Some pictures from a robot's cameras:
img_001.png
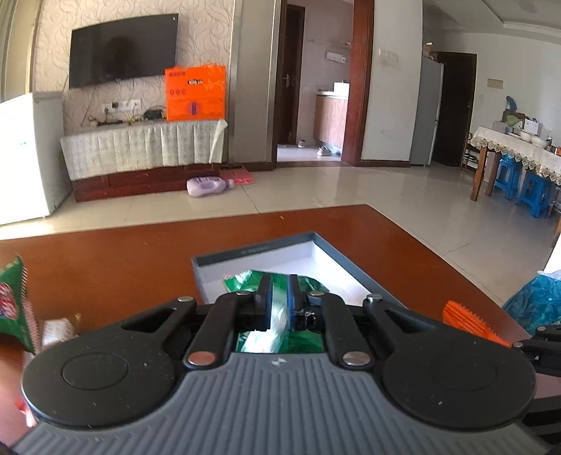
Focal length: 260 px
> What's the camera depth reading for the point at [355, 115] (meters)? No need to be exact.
2.6 metres, roughly.
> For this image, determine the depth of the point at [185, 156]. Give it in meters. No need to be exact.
The camera is 1.7 metres from the point at [185, 156].
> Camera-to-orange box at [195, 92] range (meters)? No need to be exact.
Estimated at 1.5 metres.
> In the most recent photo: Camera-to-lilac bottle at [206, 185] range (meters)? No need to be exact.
Close to 1.7 metres.
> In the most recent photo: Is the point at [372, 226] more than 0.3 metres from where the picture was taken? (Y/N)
Y
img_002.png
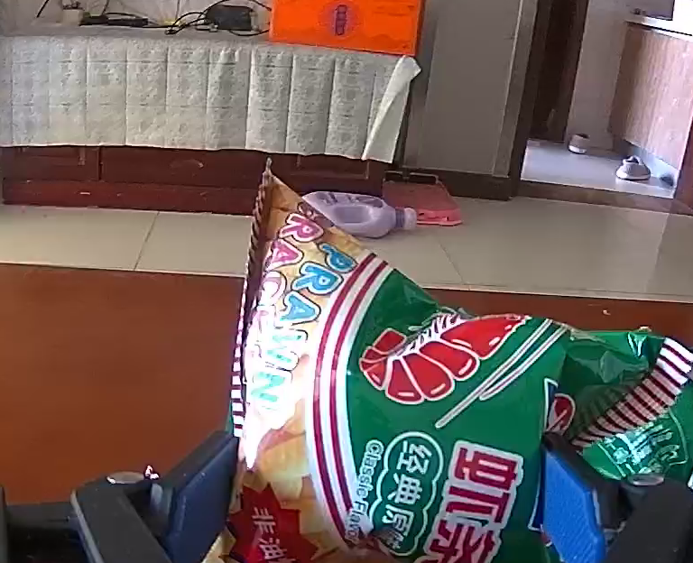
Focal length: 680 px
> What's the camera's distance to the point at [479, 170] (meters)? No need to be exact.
It's roughly 2.4 metres from the lens.
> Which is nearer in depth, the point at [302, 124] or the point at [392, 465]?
Closer: the point at [392, 465]
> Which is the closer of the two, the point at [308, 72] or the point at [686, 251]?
Looks like the point at [308, 72].
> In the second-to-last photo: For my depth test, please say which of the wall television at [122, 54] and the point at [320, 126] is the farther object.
The point at [320, 126] is the more distant one.
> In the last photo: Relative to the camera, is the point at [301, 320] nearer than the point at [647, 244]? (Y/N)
Y
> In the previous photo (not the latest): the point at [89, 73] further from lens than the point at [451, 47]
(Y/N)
N
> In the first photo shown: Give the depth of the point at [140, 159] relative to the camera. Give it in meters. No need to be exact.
Looks like 1.6 metres.
